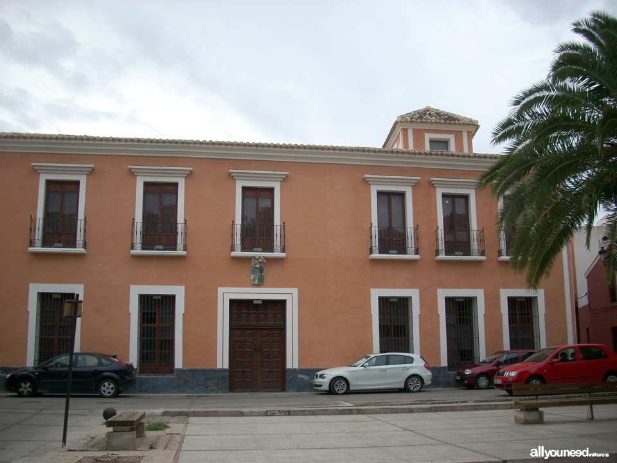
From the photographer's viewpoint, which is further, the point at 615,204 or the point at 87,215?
the point at 87,215

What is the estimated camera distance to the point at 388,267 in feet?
70.2

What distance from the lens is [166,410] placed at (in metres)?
13.4

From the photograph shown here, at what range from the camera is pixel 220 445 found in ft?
32.6

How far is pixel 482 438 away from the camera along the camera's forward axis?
10.3 metres

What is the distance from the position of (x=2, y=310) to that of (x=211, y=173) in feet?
25.3

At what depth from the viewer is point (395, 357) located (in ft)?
63.5

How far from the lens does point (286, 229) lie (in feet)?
68.7

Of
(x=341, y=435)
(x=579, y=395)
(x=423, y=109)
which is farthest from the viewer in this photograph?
(x=423, y=109)

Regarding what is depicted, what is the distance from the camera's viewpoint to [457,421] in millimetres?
12445

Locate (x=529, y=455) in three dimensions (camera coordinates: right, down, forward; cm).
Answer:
(310, 315, 882)

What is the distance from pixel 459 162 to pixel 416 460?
1533 cm

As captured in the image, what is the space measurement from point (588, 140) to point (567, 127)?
1.49 feet

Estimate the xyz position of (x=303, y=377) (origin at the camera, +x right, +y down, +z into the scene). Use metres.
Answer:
(-0.18, 4.68, 20.17)

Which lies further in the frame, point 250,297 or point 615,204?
point 250,297

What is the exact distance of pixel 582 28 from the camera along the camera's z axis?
39.2ft

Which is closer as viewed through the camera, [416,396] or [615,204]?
[615,204]

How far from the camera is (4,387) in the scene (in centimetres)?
1864

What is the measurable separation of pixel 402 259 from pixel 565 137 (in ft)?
32.4

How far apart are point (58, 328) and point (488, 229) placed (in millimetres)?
14841

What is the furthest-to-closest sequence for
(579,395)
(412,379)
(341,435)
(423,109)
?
(423,109), (412,379), (579,395), (341,435)

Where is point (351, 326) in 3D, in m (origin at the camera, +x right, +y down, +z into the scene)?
(1.42, 3.17, 20.84)

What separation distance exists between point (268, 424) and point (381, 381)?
7440mm
